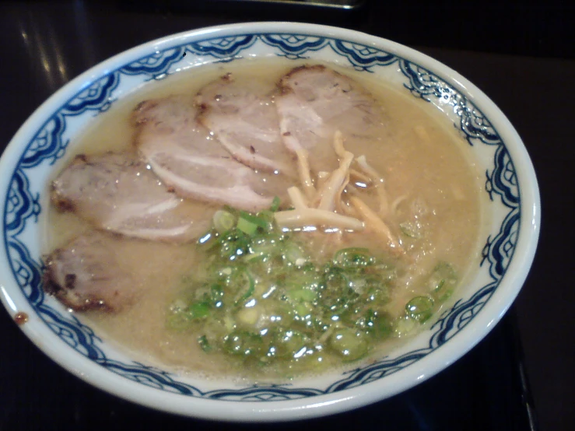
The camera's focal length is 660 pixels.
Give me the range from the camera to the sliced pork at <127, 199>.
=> Somewhere near 26.2 cm.
